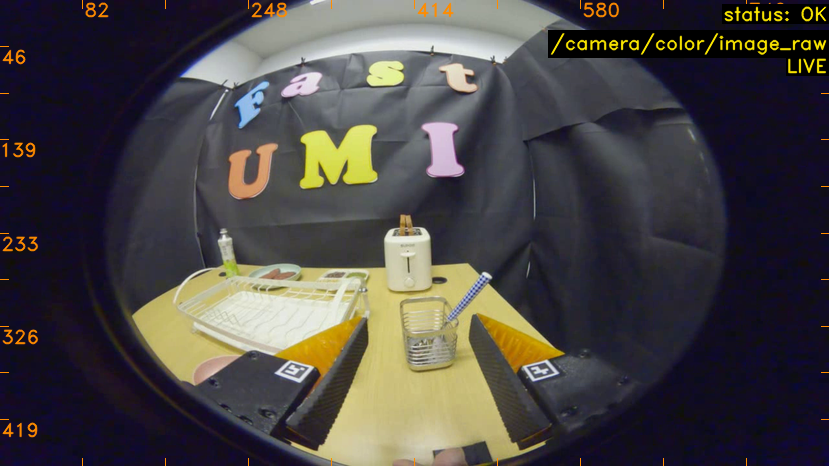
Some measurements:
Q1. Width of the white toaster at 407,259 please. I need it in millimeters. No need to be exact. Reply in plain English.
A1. Close to 118 mm.

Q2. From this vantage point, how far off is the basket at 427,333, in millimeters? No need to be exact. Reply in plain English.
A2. The camera is 234 mm from the basket at 427,333.

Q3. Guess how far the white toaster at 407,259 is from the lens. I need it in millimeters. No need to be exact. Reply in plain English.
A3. Somewhere near 520 mm.

